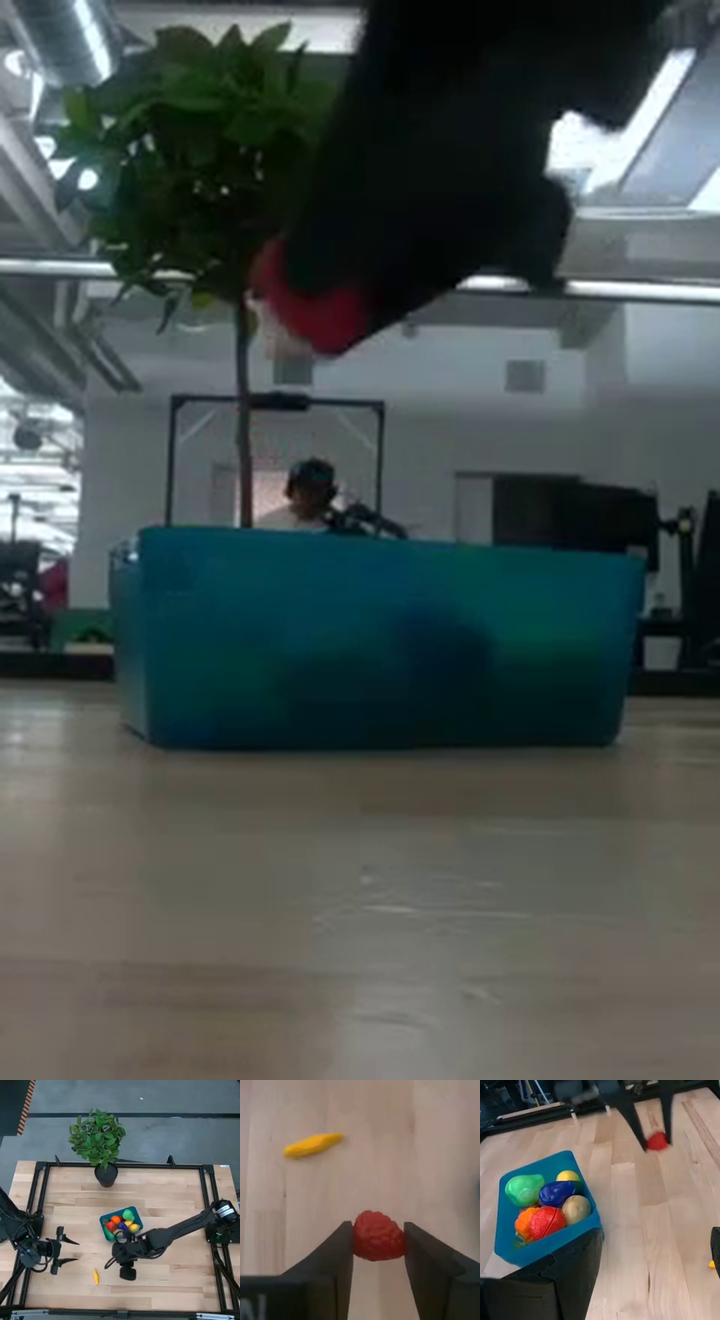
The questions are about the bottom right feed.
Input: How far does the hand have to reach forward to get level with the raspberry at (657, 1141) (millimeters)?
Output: 150 millimeters along the approach axis.
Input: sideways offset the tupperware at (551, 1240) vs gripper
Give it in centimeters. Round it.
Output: 10 centimeters to the left.
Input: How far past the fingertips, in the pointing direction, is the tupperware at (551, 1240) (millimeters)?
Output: Around 117 millimeters to go.
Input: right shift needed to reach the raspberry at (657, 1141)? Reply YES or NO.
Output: YES
